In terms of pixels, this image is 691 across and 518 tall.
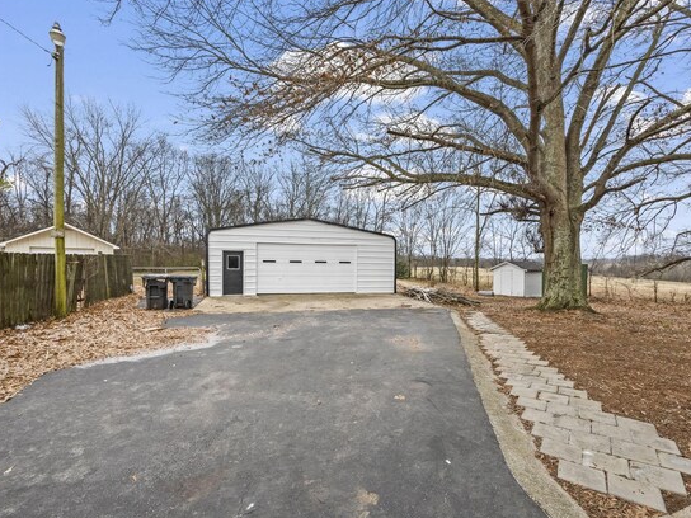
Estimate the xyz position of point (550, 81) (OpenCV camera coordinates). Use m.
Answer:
(3.59, -3.10, 6.12)

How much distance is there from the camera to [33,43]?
6.56m

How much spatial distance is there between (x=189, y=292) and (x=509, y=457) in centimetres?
899

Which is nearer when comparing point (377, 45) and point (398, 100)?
point (377, 45)

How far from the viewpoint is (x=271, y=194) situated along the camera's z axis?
29731mm

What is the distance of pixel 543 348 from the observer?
5.22 meters

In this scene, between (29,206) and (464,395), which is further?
(29,206)

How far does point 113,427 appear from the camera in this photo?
9.80 ft

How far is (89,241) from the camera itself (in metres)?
18.7

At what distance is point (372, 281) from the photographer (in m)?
13.9

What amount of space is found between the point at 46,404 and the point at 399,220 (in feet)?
78.3

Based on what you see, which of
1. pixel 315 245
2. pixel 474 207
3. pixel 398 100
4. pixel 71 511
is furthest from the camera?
pixel 315 245

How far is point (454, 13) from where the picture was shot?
3851 millimetres

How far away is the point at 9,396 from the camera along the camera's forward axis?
3617mm

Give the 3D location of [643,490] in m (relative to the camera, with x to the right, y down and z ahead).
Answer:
(1.72, 1.33, 2.04)

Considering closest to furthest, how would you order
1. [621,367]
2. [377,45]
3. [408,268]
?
1. [377,45]
2. [621,367]
3. [408,268]

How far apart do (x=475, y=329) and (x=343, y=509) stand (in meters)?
5.66

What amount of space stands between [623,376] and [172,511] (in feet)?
14.5

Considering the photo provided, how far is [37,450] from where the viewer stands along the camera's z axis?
2639mm

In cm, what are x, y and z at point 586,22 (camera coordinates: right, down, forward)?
(299, -294, 433)

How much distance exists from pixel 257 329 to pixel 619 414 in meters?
5.62

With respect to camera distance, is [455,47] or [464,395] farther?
[455,47]

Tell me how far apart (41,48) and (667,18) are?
31.9 feet
